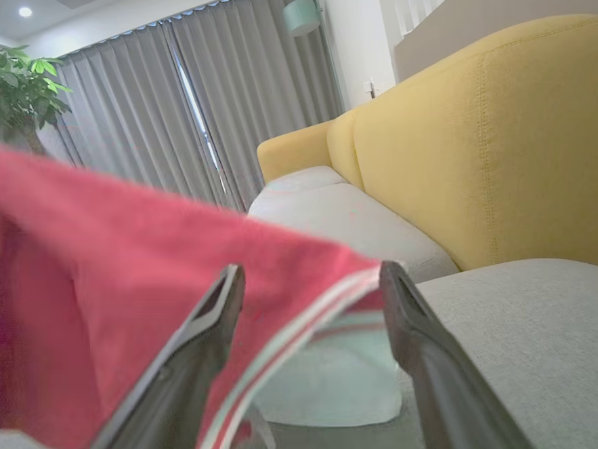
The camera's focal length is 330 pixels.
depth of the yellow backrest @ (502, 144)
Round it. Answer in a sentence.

The camera depth at the yellow backrest @ (502, 144) is 0.5 metres.

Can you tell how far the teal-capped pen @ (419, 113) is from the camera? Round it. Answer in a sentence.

This photo doesn't show any teal-capped pen.

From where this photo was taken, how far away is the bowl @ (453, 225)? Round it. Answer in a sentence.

I can't see the bowl here.

